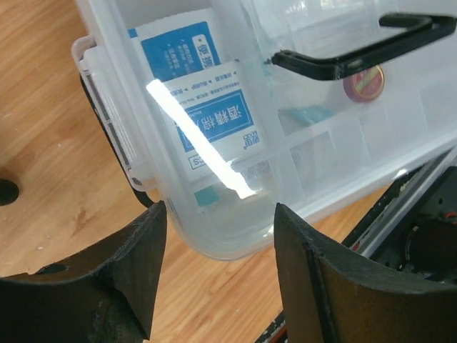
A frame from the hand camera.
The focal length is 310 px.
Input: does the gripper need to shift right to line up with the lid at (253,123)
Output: Yes.
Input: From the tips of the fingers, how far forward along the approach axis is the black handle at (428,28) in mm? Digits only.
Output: 55
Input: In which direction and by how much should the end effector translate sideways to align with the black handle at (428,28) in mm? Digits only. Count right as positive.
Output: +92
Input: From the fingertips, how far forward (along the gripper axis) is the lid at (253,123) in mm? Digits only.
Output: 43
